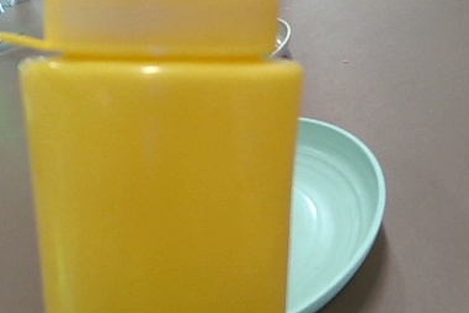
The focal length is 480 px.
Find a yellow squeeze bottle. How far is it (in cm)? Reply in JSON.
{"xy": [161, 116], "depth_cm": 7.6}
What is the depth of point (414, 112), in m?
0.343
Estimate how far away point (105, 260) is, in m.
0.081
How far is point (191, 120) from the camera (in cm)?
7.7
